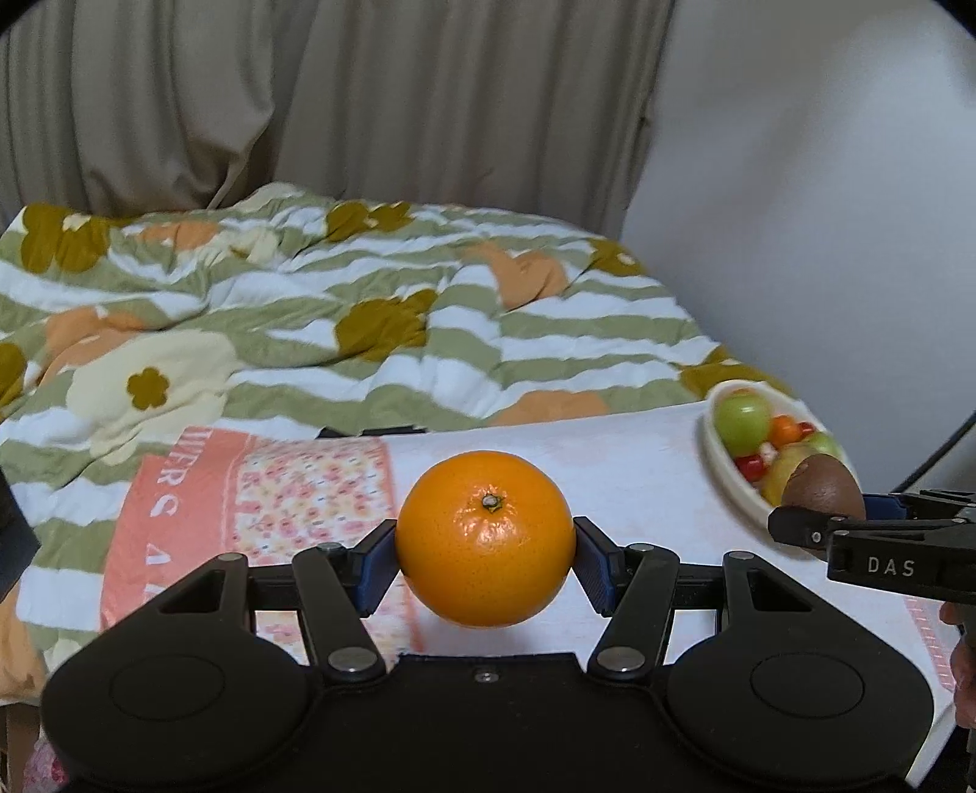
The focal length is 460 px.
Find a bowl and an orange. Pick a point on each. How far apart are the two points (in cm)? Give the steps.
Bowl: at (730, 480), depth ≈ 33.6 cm
Orange: at (486, 535), depth ≈ 12.0 cm
Offset in the image plane ≈ 20.1 cm
Depth offset = 33.6 − 12.0 = 21.6 cm
Distance = √(offset in the image plane² + depth offset²) = √(20.1² + 21.6²) = 29.5 cm
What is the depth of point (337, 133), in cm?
103.5
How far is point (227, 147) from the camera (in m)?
0.830
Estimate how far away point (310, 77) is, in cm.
85.6
